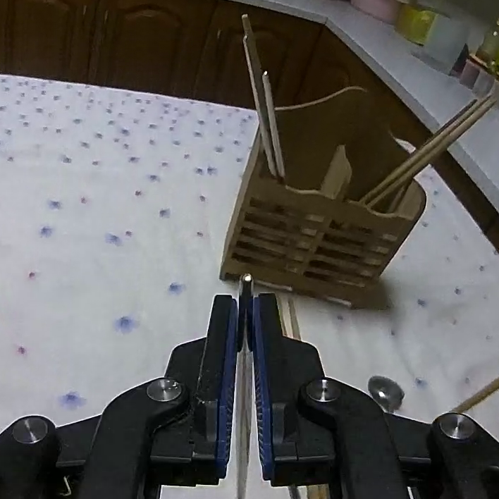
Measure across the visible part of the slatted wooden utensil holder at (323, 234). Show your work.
True span ≈ 18.9 cm
Edges: (307, 294), (359, 87)
Apparent span = √((359 - 307)² + (294 - 87)²) = 213 px
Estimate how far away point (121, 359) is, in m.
0.296
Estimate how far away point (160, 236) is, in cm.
40.7
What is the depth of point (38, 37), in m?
1.168
